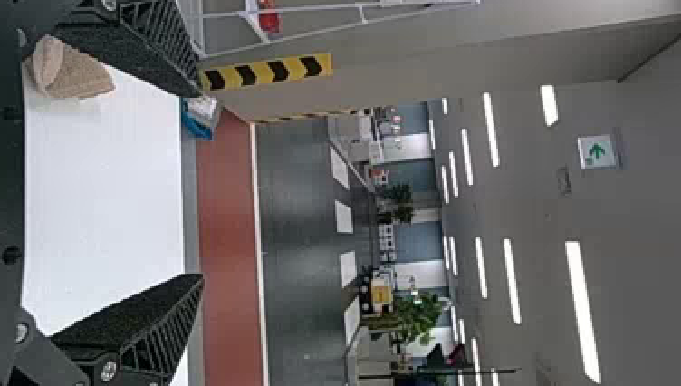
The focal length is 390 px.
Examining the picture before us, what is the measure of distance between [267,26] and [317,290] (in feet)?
11.623

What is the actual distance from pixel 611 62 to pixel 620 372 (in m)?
2.391

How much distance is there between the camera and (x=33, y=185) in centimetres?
33.2

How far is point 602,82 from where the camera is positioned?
283.2 cm

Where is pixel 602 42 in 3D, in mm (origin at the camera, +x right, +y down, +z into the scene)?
(1430, -822, 2063)

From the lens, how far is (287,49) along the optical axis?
216.1 cm

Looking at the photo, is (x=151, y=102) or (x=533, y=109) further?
(x=533, y=109)

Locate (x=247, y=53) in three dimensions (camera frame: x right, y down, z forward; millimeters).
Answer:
(-517, -776, 2180)

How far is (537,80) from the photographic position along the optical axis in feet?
8.350

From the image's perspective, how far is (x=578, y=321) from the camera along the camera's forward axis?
11.869 ft

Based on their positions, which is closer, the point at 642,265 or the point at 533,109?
the point at 642,265

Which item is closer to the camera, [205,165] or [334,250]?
[205,165]

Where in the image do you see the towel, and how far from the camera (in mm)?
[76,69], 359 mm

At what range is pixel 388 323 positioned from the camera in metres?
8.241

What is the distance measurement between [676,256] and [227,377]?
2771 mm

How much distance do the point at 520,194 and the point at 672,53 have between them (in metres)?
3.225

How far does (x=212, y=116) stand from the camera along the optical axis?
2.138 m

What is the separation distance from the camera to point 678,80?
81.56 inches
